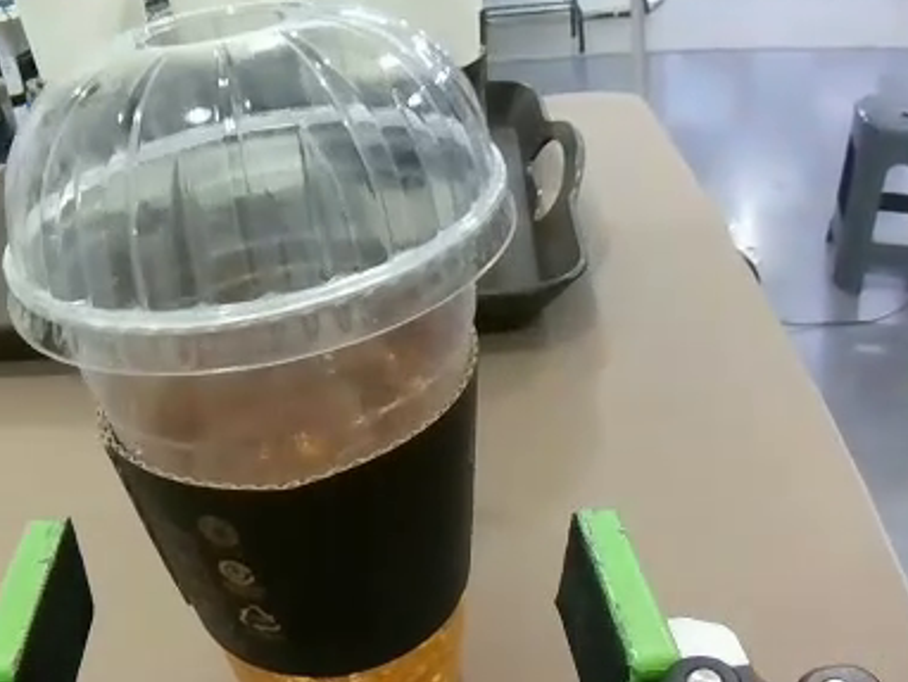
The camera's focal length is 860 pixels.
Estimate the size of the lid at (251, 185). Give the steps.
Physical size ≈ 8.3 cm
Edge pixels: (7, 220), (498, 150)
Size in the image = √((498 - 7)² + (220 - 150)²) = 496 px
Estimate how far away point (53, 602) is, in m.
0.115
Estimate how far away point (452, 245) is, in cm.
12.6
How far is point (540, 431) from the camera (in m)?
0.306
